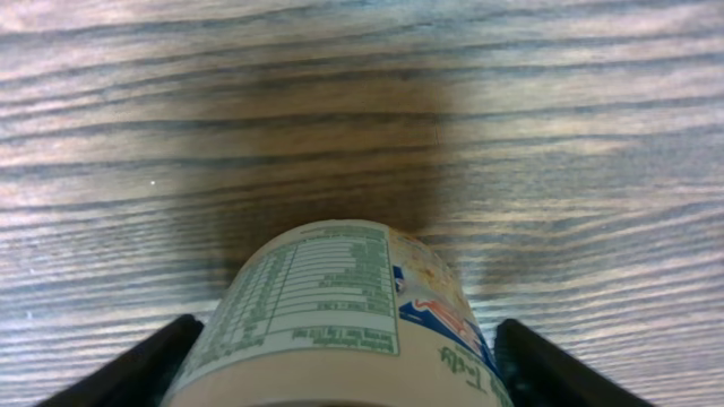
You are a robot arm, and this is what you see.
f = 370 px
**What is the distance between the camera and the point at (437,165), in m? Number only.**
0.093

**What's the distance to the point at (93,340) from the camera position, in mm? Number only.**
114

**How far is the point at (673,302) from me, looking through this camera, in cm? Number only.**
10.7

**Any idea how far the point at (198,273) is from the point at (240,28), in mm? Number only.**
66

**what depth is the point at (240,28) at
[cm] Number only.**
8.3

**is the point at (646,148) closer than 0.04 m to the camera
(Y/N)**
N

